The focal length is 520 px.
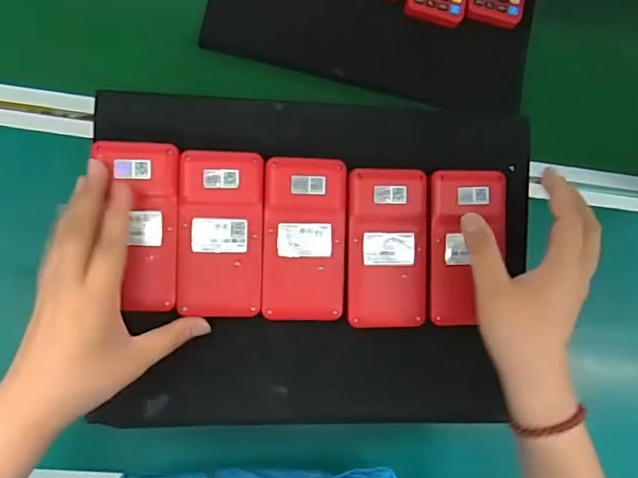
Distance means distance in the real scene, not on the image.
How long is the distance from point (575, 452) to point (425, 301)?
142 mm

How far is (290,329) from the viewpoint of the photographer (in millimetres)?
402

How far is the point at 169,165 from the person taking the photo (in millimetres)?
380

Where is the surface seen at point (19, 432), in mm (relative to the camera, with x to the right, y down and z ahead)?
(-182, 118, 313)

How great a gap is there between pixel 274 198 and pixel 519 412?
8.88 inches

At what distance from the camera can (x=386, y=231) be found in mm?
406

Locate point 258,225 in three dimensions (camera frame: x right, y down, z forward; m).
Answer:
(-0.046, -0.010, 0.393)

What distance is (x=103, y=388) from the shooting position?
0.342 meters

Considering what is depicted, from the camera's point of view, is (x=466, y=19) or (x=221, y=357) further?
(x=466, y=19)

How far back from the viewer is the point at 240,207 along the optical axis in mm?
390

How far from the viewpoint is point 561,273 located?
1.162 feet

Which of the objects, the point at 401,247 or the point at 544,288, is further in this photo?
the point at 401,247

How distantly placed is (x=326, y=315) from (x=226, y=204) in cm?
11.3

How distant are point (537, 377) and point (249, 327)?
20.4cm

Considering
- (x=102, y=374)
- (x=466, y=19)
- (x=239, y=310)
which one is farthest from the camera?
(x=466, y=19)

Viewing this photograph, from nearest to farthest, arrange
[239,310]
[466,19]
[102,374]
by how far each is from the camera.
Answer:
[102,374] → [239,310] → [466,19]

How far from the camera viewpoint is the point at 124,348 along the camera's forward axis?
34.7 centimetres

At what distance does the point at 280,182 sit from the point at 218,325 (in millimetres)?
117

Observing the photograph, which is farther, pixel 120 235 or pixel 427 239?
pixel 427 239

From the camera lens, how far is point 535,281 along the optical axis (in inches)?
13.96

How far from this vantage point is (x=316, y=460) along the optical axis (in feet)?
1.756

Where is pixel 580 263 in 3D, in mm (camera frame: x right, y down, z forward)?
(177, 17, 361)

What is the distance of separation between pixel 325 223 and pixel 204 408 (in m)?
0.171
